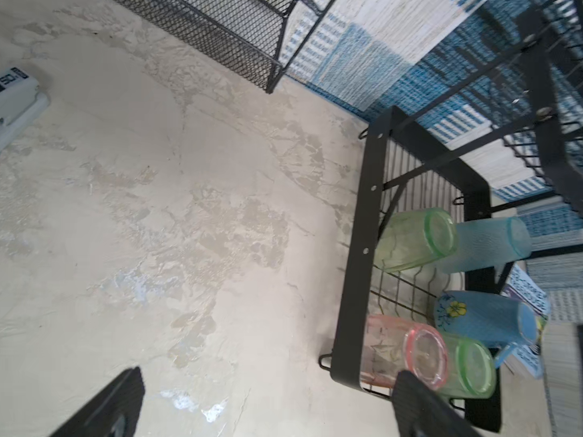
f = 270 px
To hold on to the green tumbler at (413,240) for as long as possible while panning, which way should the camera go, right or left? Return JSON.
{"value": "right"}
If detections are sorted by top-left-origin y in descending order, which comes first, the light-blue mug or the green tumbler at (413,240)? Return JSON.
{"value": "the light-blue mug"}
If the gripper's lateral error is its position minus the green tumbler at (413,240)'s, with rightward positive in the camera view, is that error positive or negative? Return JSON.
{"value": "negative"}
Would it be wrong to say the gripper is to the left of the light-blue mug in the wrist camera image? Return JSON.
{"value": "no"}
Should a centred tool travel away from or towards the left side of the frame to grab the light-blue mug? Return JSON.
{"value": "away from"}
